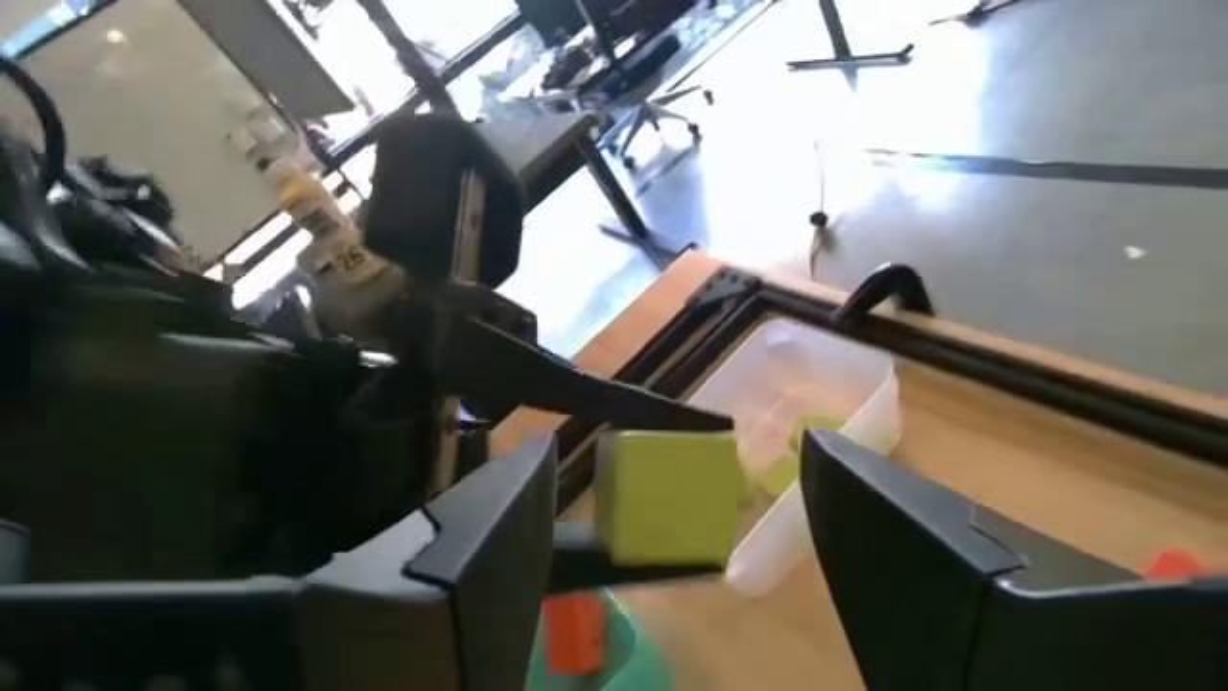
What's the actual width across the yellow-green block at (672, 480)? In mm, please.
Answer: 36 millimeters
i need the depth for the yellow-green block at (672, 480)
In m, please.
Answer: 0.153 meters
